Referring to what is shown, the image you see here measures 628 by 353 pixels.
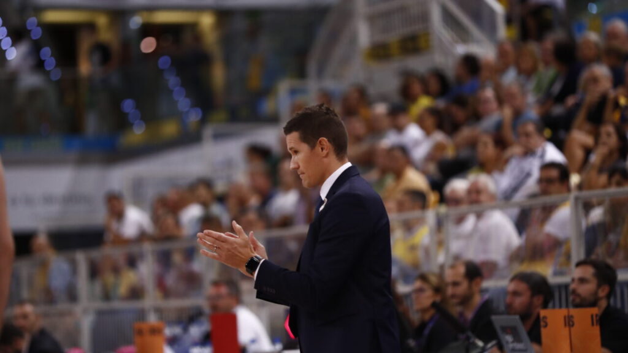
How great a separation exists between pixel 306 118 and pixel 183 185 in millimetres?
22335

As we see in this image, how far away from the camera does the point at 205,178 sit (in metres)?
28.5

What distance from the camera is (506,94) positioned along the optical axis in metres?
18.8

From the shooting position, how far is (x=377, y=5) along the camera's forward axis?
98.9ft

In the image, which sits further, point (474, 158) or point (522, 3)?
point (522, 3)

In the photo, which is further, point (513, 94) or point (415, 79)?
point (415, 79)

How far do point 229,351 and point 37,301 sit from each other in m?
13.7

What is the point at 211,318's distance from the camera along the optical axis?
11.0m

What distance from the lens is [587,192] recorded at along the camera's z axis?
39.7ft

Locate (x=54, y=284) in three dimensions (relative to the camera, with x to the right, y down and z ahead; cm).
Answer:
(-305, 126, 2347)

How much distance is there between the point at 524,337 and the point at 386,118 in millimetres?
13964

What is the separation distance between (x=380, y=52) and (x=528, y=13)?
230 inches

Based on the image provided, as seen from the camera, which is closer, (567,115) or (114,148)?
(567,115)

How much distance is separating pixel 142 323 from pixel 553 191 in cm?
347

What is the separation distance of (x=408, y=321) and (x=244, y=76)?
59.8 ft

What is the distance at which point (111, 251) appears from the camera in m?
21.4

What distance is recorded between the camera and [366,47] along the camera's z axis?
99.2 feet

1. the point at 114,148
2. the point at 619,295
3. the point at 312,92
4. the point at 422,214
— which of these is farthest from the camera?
the point at 114,148

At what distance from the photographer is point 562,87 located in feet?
62.5

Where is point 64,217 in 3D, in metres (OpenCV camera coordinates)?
(-4.14, 0.69, 33.06)

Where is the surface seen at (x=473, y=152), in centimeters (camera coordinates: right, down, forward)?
(158, -24, 1980)

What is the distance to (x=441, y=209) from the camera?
49.4 feet

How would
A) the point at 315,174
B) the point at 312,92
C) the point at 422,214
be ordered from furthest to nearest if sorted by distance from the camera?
the point at 312,92 > the point at 422,214 > the point at 315,174
